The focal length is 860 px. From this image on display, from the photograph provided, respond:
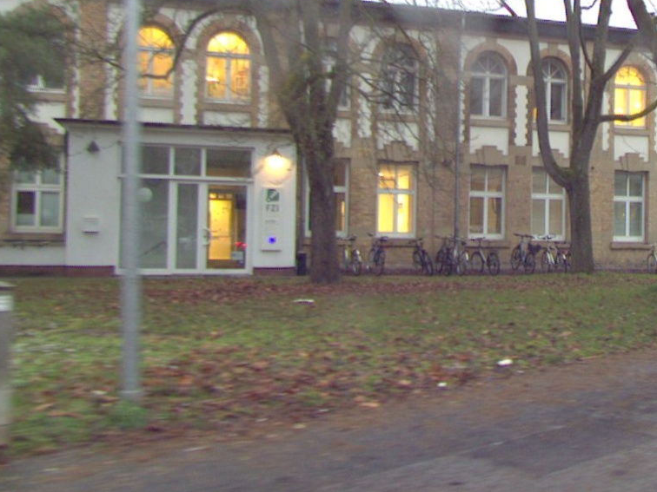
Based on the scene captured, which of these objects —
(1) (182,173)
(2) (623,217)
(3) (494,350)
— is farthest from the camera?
(2) (623,217)

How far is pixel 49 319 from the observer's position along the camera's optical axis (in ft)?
40.2

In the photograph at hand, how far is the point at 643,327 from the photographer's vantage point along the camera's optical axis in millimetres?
10204

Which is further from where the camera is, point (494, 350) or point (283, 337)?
point (283, 337)

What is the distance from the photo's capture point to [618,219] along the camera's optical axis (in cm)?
2777

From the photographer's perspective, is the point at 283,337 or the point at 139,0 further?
the point at 283,337

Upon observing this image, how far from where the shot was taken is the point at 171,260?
23140 millimetres

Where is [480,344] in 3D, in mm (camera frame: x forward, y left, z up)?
(9160, -1631, -1014)

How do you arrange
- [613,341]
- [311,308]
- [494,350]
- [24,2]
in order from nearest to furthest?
1. [494,350]
2. [613,341]
3. [311,308]
4. [24,2]

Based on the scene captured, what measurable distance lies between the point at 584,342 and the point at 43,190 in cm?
1891

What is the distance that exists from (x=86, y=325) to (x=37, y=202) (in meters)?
14.0

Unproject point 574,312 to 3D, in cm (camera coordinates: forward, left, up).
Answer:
(1173, -345, -91)

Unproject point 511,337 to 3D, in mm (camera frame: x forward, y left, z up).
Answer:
(9576, -2072, -997)

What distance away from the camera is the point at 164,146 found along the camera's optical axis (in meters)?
24.9

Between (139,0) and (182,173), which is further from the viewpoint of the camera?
(182,173)

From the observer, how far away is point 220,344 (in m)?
9.29

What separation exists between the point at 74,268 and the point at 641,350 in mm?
16841

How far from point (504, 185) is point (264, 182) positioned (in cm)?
792

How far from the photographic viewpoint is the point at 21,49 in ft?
56.8

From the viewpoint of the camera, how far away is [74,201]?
22.7m

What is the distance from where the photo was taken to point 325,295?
1521 centimetres

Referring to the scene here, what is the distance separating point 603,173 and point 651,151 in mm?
1937

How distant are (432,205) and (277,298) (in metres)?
12.1
